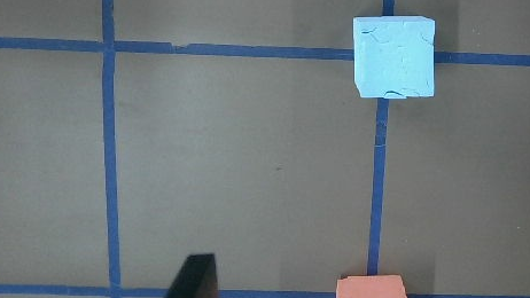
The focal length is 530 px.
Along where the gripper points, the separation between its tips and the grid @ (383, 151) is 32.8 cm.
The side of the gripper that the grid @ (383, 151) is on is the right.
